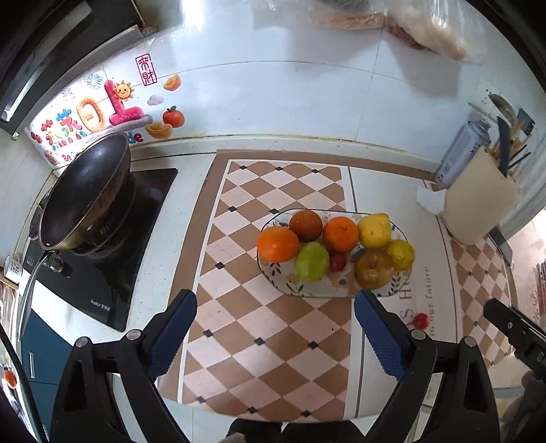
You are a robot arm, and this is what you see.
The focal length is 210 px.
- measured depth of pixel column 349, row 399 (centimeters): 23
- closer one (pixel column 101, row 305, pixel column 370, row 393): pixel column 370, row 393
- spatial distance pixel column 293, row 304 to pixel column 105, row 197 (centimeters): 36
- depth of pixel column 183, row 346 (centimeters): 28
- viewer distance to pixel column 213, row 335 (centimeters): 29
